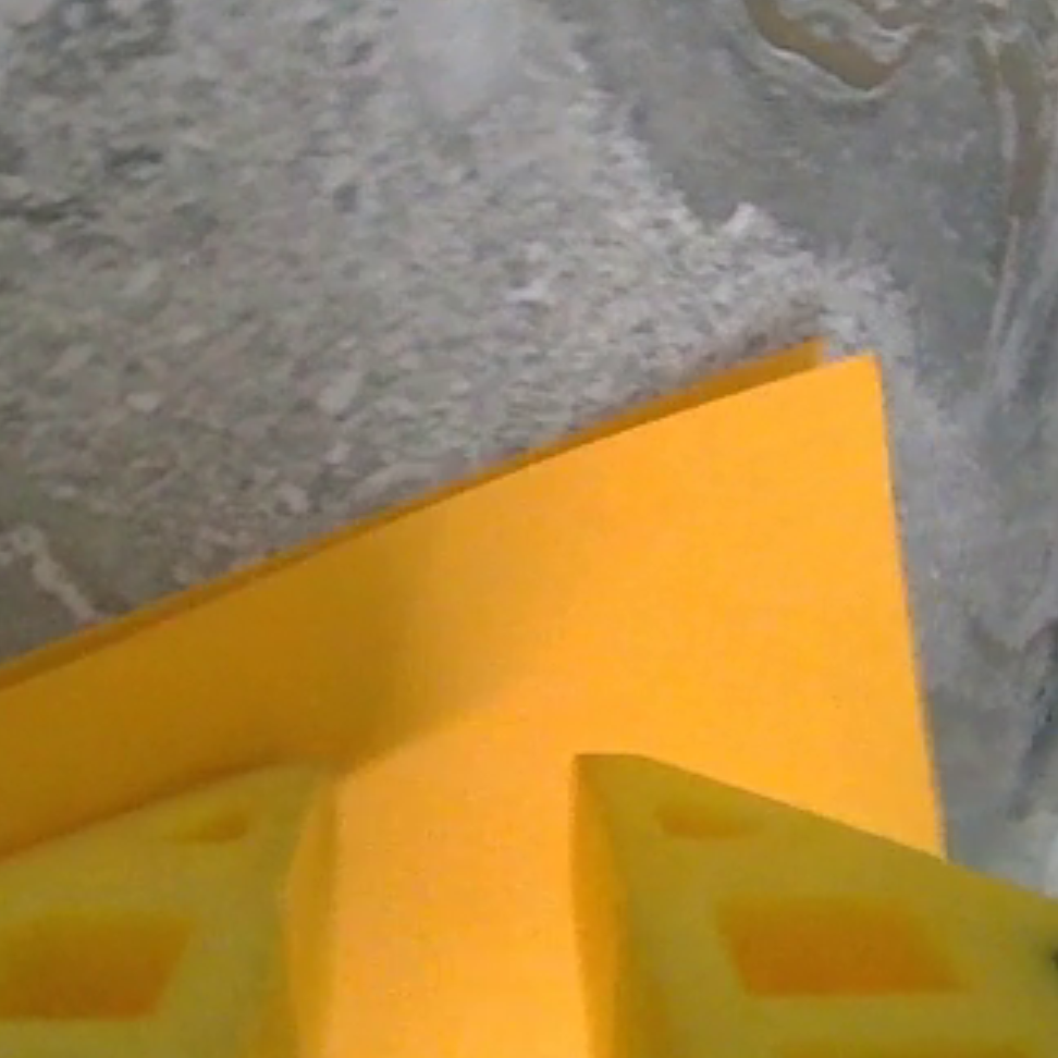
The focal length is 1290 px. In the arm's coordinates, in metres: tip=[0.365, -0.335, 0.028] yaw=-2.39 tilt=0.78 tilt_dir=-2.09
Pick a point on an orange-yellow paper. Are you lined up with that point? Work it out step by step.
Orange-yellow paper: at (677, 586)
Spot straight below the gripper: (385, 789)
Error right in the picture ≈ 0.034 m
Error up in the picture ≈ 0.006 m
Picture right, in the arm's axes = (cos(yaw), sin(yaw)) = (cos(-2.39), sin(-2.39)) = (-0.731, -0.683)
Picture up, in the arm's axes = (-sin(yaw), cos(yaw)) = (0.683, -0.731)
Move = error right * picture right + error up * picture up = 0.034 * (-0.731, -0.683) + 0.006 * (0.683, -0.731) = (-0.021, -0.028) m
New position = tip + move = (0.365, -0.335) + (-0.021, -0.028) = (0.344, -0.363) m
Distance to move = sqrt((-0.021)^2 + (-0.028)^2) = 0.035 m
Lined up (within 0.02 m)? 0.035 >= 0.02, so no
